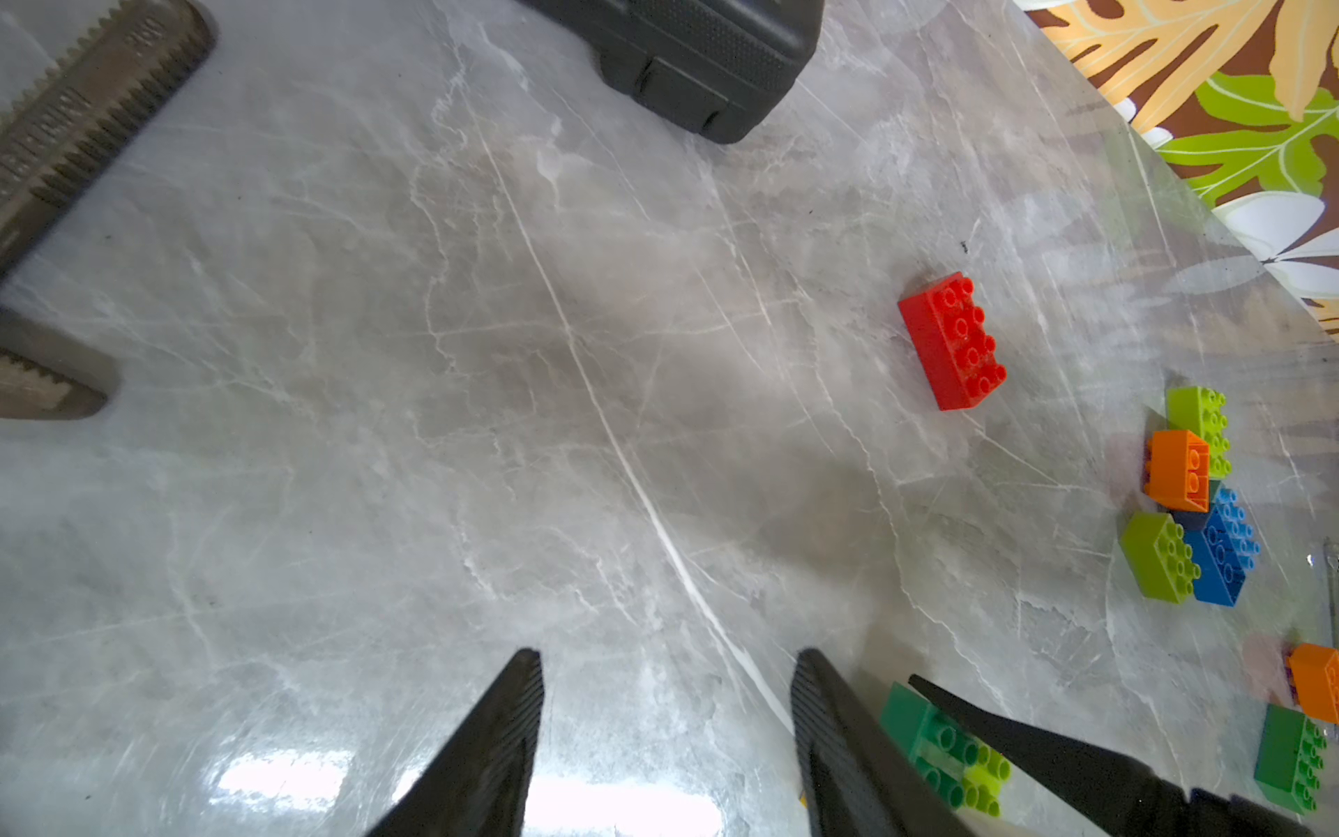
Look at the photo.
Which way should the gripper drift, left or right, to bump into the green brick located at (930, 736)?
right
Seen through the back of a slide of this image, which side holds the green brick located at (930, 736), left or right?
left
